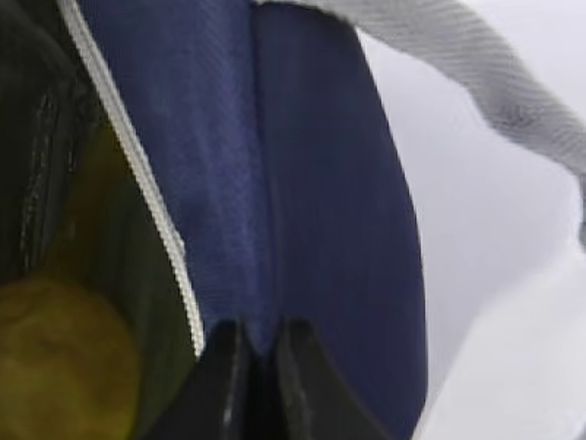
Q: How far is the surface at [510, 434] from where the picture was taken? Give it in cm.
A: 27.9
Q: In this picture, how far from the camera is the surface at [519, 211]? Give it in cm.
A: 29.6
Q: Report the depth value at the surface at [541, 10]. Give it in cm.
A: 31.5
Q: At what distance from the camera does the surface at [513, 309] appear? Give it in cm.
A: 28.8
Q: Is it the case that the surface at [313, 429] lies farther from the camera than the surface at [582, 237]?
A: No.
Q: Estimate depth: the surface at [554, 206]. Give it in cm.
A: 29.4
